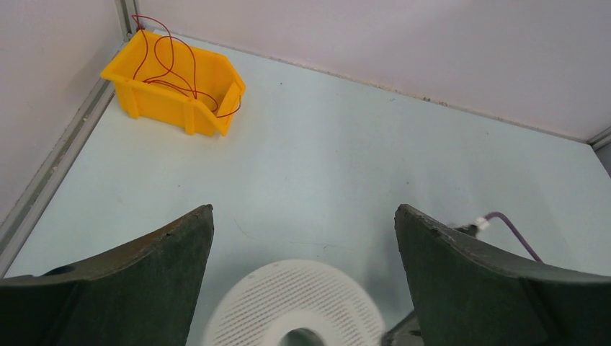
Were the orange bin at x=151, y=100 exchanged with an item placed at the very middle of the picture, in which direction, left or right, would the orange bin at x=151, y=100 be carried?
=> Right
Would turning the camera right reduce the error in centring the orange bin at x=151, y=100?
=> No
